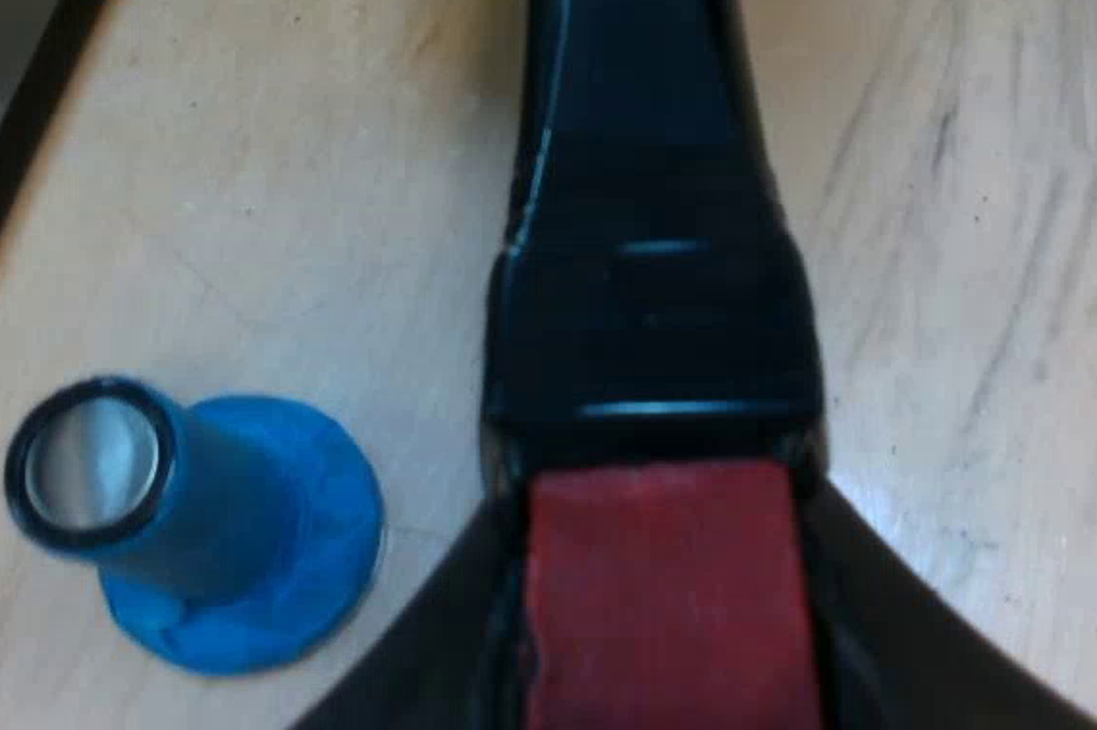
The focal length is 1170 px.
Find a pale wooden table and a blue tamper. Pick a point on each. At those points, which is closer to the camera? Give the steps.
Pale wooden table: at (1009, 191), depth ≈ 24.3 cm
Blue tamper: at (199, 528), depth ≈ 17.0 cm
Depths: 17.0 < 24.3
Closer to the camera: blue tamper
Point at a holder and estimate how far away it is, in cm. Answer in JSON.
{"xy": [642, 191], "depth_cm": 9.9}
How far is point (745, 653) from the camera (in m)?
0.08
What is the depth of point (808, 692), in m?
0.08
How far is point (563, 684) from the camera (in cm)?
8.0
